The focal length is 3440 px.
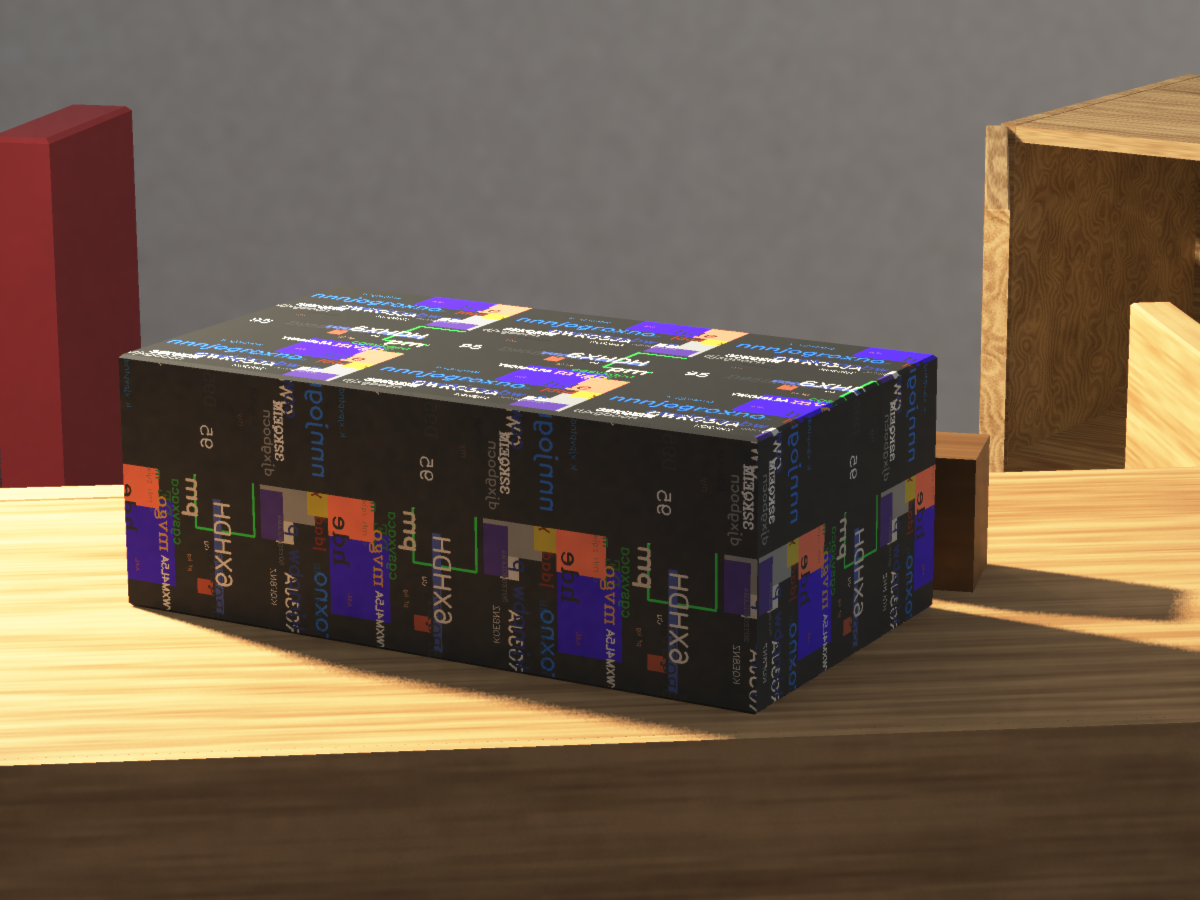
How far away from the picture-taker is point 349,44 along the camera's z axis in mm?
5412

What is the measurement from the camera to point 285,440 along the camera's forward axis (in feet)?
2.60

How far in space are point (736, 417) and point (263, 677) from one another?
0.403ft

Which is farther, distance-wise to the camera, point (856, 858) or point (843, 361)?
point (843, 361)

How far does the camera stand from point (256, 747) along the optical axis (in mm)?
727

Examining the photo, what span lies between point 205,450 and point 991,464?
121.0 cm

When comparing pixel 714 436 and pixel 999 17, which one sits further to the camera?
pixel 999 17

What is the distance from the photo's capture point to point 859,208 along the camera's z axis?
4.92 m

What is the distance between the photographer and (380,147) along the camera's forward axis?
213.31 inches

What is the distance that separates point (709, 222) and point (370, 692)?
4.34 m

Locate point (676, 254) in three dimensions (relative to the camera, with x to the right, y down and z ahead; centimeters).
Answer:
(11.4, -29.1, 512.3)

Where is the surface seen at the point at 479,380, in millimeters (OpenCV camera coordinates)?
(-27, -16, 783)

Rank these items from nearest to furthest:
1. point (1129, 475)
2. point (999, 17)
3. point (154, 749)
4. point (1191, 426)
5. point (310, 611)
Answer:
point (154, 749)
point (310, 611)
point (1129, 475)
point (1191, 426)
point (999, 17)

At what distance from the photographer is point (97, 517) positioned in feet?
2.96

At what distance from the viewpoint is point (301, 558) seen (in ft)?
2.62

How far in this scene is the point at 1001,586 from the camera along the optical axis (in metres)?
0.84

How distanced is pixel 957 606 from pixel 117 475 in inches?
84.00
